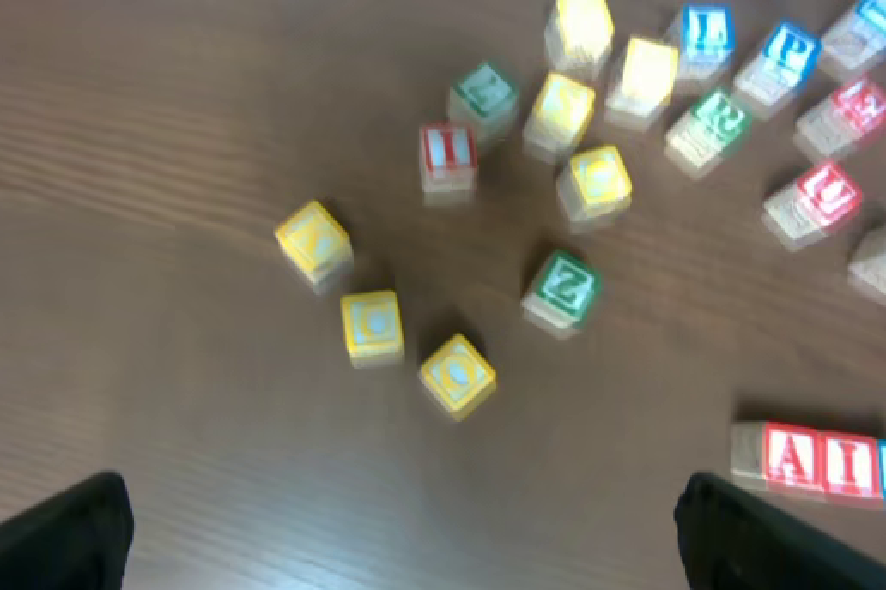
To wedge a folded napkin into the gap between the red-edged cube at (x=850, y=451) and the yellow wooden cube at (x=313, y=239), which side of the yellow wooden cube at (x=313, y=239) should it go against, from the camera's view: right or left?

Right

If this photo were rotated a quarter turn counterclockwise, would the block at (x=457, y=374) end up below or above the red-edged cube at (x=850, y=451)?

Below

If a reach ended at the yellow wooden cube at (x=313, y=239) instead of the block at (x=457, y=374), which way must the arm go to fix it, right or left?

Right

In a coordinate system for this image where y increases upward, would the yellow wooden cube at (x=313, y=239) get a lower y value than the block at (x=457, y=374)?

No

